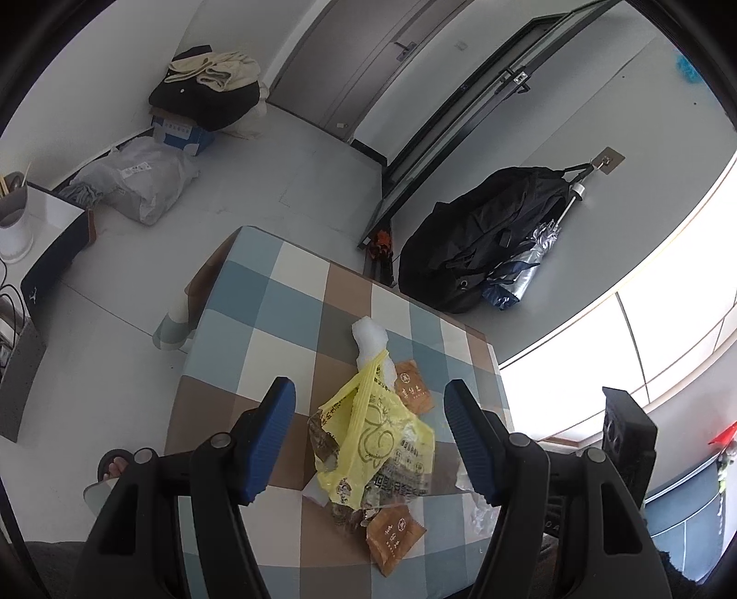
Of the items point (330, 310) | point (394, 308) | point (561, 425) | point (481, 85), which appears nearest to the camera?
point (330, 310)

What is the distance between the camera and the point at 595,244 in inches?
16.13

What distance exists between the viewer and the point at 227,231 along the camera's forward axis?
841 mm

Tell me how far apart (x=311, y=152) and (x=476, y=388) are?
68.72 inches

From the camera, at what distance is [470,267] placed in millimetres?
569

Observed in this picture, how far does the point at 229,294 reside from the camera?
0.24 m

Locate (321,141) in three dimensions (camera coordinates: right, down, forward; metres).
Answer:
(-0.346, -1.294, 1.822)

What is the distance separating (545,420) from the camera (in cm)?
82.6

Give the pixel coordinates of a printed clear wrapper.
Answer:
(400, 473)

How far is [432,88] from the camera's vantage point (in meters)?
1.71

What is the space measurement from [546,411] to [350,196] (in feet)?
4.67

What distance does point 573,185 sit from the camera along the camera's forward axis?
0.45m

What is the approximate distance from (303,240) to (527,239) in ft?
2.63

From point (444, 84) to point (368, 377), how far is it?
2458 mm

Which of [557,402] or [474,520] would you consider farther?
[557,402]

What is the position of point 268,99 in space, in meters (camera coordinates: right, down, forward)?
(-0.847, -1.835, 1.800)

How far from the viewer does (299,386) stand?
0.23 metres

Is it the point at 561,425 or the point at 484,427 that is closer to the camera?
the point at 484,427
